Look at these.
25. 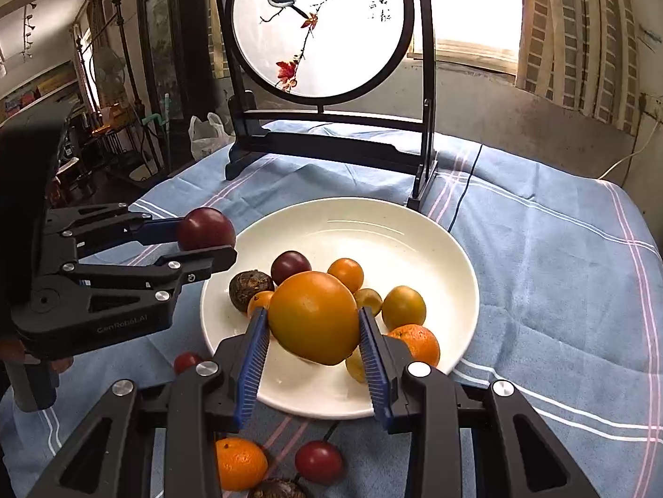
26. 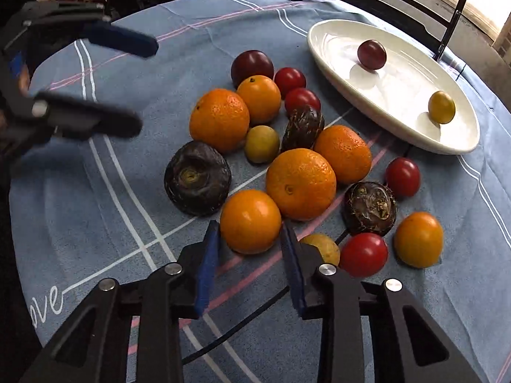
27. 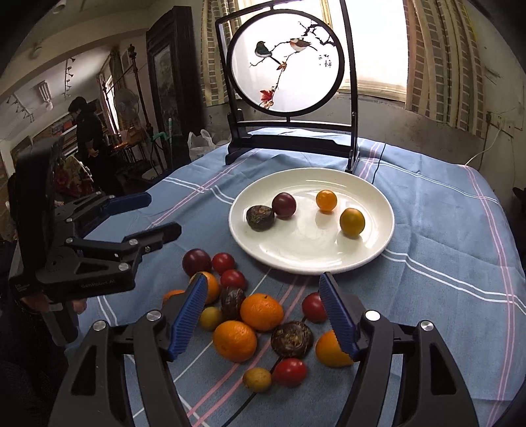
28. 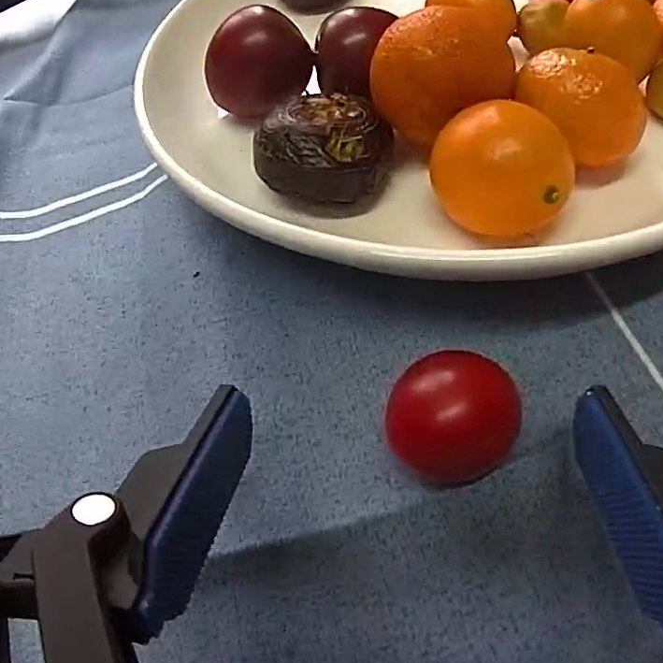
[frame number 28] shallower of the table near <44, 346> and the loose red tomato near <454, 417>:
loose red tomato
